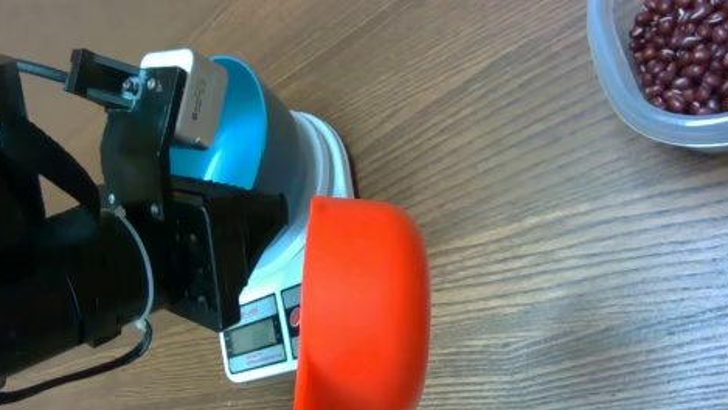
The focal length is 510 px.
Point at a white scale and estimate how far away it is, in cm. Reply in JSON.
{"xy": [260, 342], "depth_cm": 41.3}
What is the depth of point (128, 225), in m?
0.229
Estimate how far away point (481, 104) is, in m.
0.342
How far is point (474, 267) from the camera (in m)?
0.325
